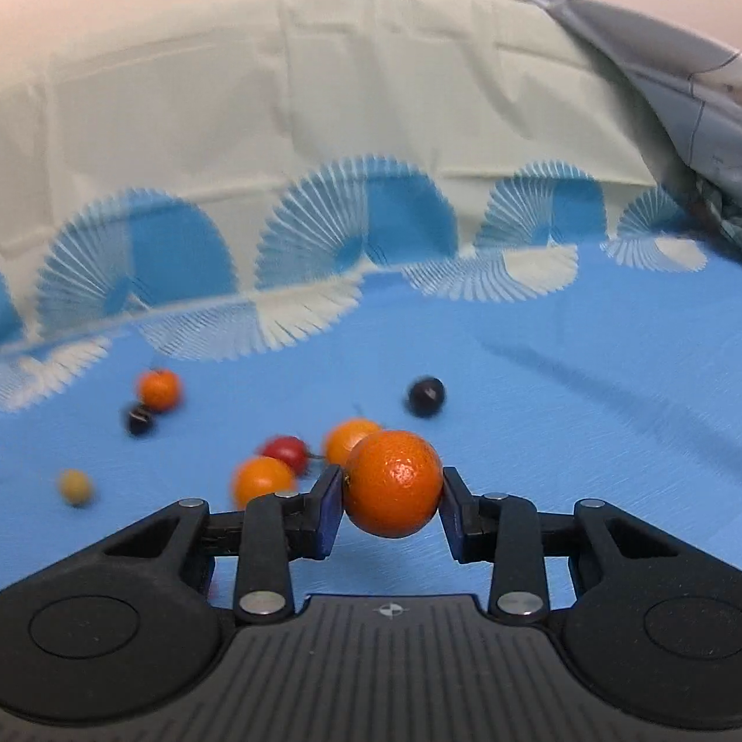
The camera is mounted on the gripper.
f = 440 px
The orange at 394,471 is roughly 2.9 cm across.
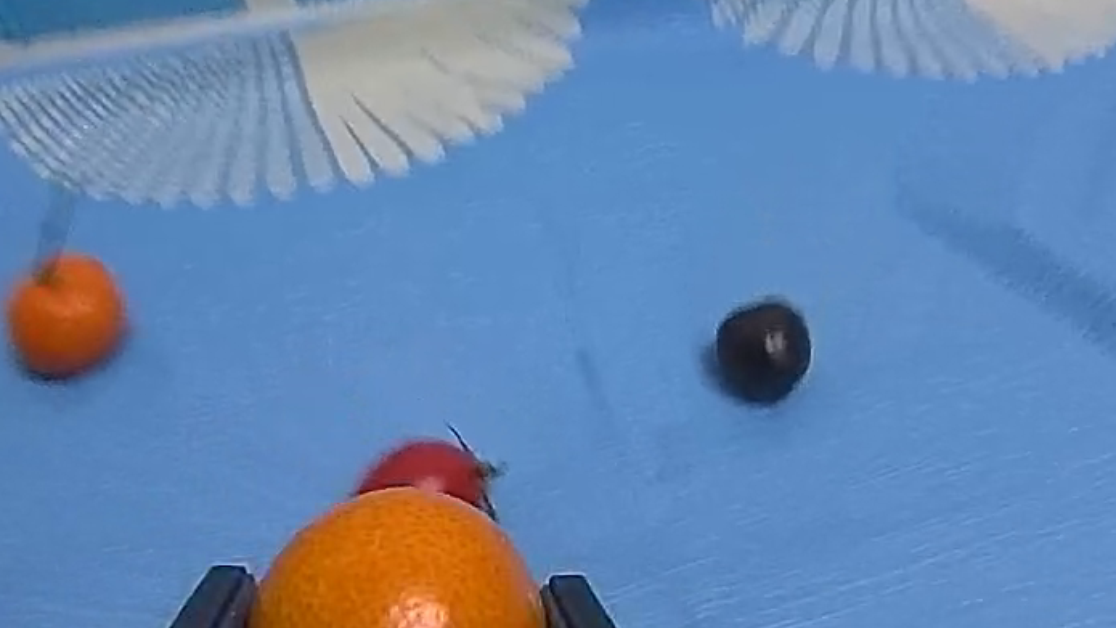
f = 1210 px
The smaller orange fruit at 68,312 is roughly 3.9 cm across.
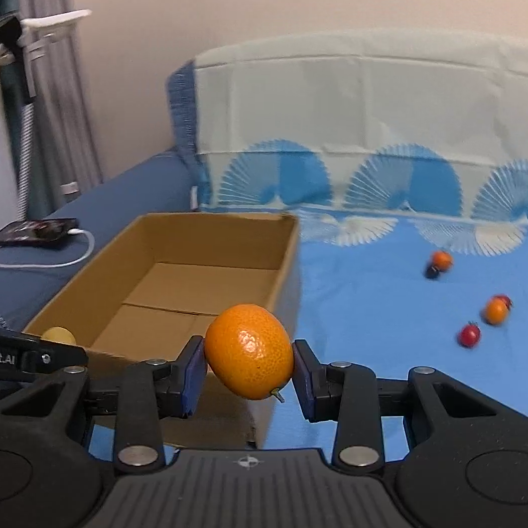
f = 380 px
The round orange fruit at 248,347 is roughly 3.4 cm across.
